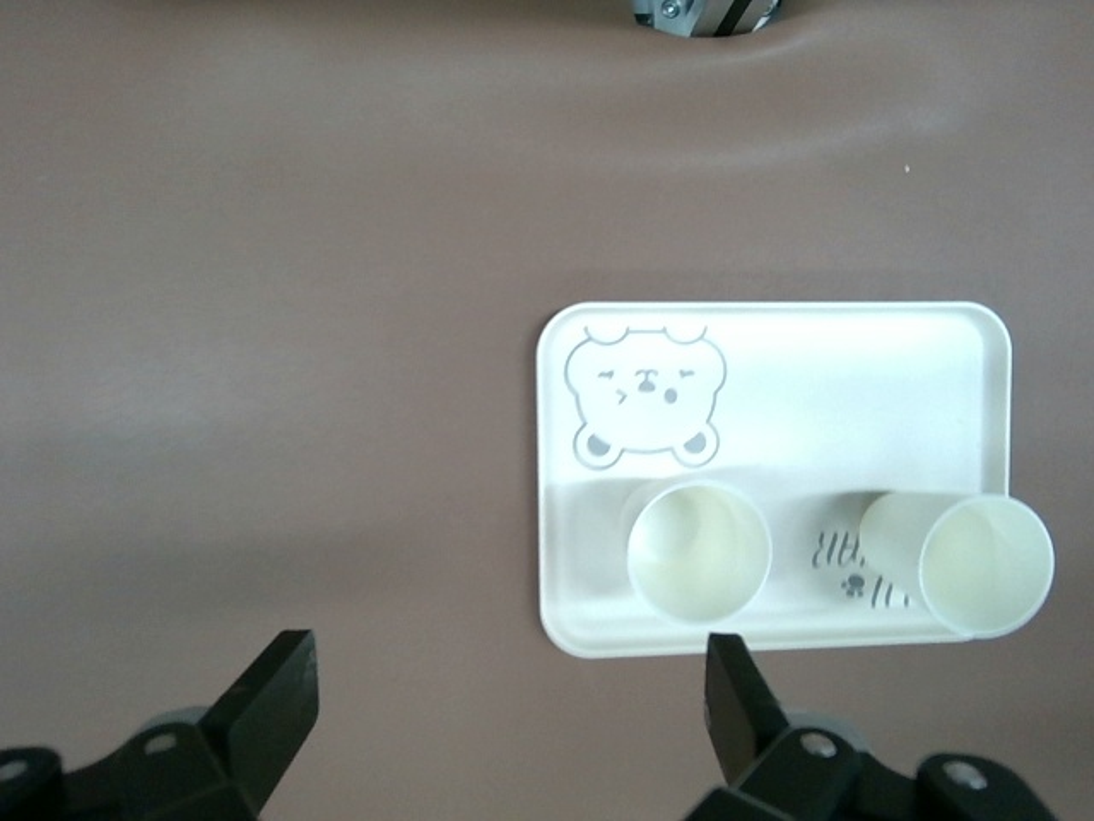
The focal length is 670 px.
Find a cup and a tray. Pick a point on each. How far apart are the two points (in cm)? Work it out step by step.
Cup: pixel (970, 556), depth ≈ 37.1 cm
Tray: pixel (817, 406), depth ≈ 42.9 cm
Gap across the image ≈ 10.7 cm
Depth gap = 42.9 - 37.1 = 5.8 cm
Straight-line distance = sqrt(gap across the image^2 + depth gap^2) = sqrt(10.7^2 + 5.8^2) = 12.2 cm
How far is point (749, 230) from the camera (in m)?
0.424
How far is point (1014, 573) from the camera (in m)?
0.363
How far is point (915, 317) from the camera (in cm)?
43.0
